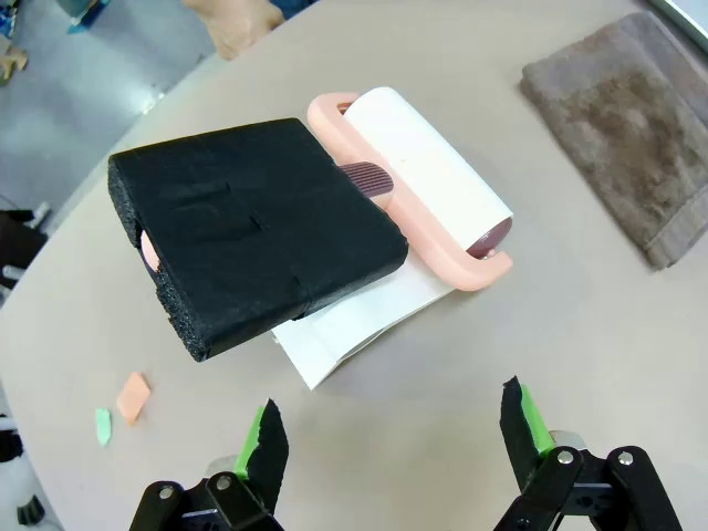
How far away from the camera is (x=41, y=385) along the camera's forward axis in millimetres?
291

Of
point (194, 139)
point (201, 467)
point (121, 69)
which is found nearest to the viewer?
point (194, 139)

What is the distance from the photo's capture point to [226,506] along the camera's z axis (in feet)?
0.25

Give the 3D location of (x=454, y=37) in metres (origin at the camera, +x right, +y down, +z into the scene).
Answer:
(0.077, -0.180, 0.266)

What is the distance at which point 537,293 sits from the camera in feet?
0.74

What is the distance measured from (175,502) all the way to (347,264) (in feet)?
0.29

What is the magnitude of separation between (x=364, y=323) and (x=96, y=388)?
25.8 cm

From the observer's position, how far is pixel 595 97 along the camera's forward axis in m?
0.23

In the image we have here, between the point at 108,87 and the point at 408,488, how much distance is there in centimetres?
148.2

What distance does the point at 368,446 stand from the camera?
0.23 metres

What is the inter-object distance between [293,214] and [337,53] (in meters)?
0.21

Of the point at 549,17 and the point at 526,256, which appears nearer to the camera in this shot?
the point at 526,256

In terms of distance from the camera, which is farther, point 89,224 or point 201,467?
point 89,224

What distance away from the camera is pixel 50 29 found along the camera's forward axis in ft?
2.56

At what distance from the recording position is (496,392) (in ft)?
0.73

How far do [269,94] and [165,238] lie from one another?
217 mm

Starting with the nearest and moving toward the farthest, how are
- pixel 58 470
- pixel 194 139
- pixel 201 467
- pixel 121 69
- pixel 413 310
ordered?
pixel 194 139, pixel 413 310, pixel 201 467, pixel 58 470, pixel 121 69

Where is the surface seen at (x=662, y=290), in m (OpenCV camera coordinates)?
(0.202, 0.012, 0.209)

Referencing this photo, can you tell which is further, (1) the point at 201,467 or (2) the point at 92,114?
(2) the point at 92,114

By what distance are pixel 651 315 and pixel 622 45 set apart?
20.2 centimetres

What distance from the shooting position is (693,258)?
8.13 inches

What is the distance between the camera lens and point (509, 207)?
23.8cm

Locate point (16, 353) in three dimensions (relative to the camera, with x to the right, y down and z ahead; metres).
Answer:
(-0.351, 0.085, 0.304)
